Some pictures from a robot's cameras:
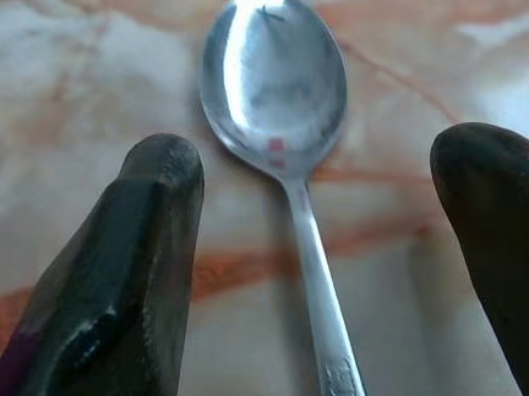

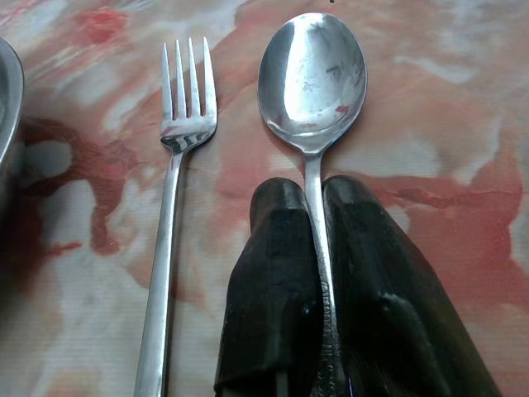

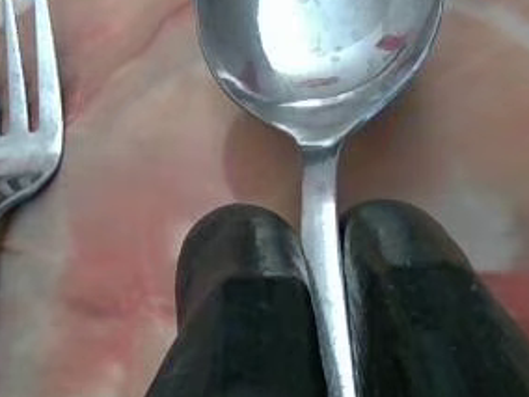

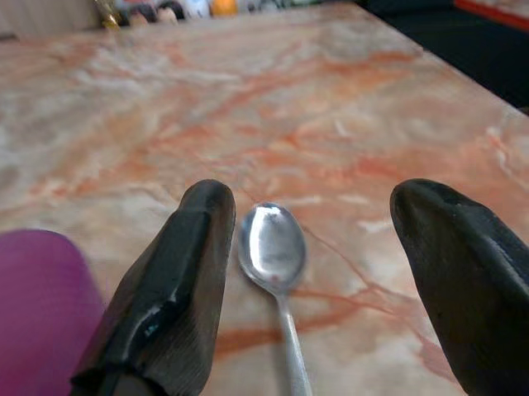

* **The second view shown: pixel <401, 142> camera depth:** 11 centimetres.
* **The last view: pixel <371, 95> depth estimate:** 34 centimetres.
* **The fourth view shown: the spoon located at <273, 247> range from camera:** 19 centimetres.
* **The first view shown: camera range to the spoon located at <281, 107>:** 13 centimetres.
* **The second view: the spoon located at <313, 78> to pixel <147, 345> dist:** 11 centimetres.
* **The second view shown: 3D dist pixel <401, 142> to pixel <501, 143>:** 3 centimetres.
